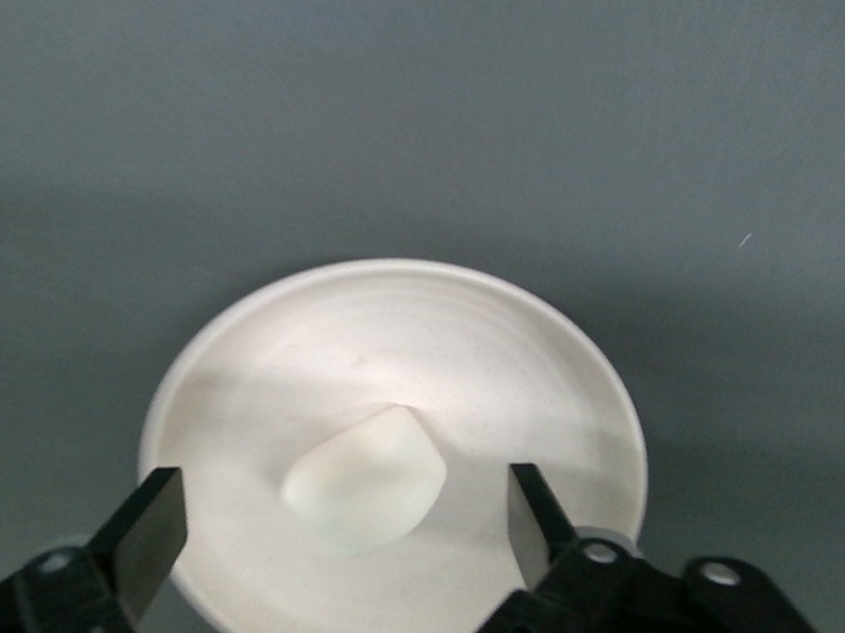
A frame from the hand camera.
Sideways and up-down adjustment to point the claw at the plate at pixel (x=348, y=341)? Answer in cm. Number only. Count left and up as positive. [0.5, 3.5]
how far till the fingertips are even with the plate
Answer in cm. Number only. 7.2
